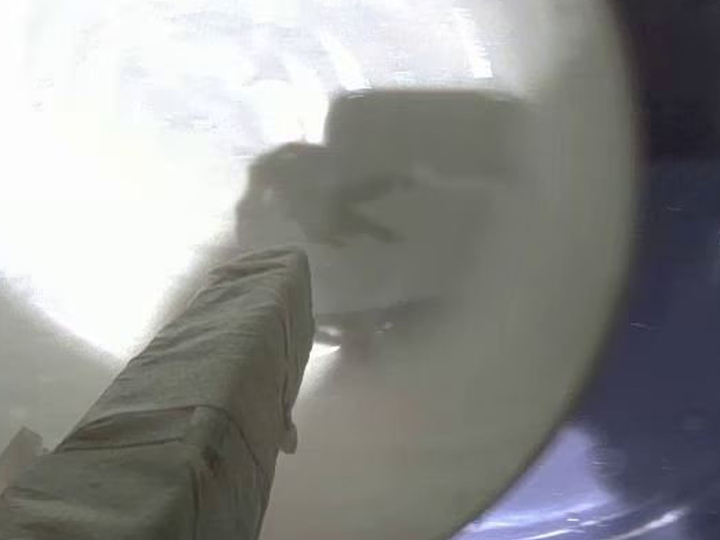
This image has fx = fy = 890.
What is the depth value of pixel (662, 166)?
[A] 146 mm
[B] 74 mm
A
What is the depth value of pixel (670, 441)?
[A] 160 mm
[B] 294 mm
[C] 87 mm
A
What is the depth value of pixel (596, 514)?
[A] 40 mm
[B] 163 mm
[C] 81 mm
B
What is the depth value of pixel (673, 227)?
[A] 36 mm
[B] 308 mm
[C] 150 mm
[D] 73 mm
C
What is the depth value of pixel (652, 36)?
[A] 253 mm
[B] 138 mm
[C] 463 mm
B
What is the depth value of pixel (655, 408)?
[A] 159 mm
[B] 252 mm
A
